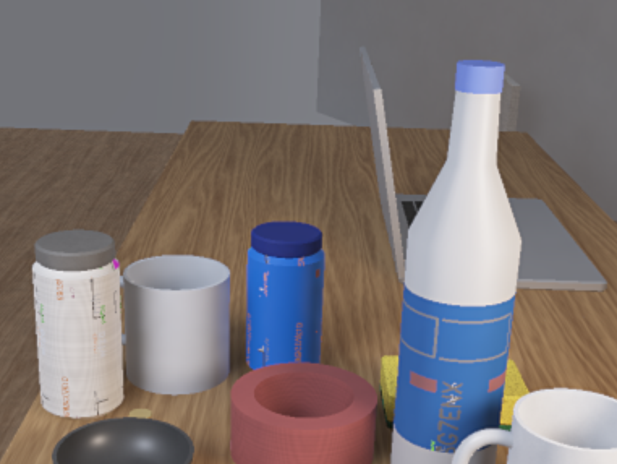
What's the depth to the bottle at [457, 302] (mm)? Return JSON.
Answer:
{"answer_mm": 649}
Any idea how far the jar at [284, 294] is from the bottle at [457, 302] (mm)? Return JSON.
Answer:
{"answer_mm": 226}
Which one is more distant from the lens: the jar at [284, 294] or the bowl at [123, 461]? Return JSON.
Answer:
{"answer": "jar"}
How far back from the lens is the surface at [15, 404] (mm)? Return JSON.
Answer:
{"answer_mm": 2343}
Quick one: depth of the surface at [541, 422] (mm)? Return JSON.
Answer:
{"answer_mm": 663}
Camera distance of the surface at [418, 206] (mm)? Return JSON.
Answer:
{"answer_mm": 1369}
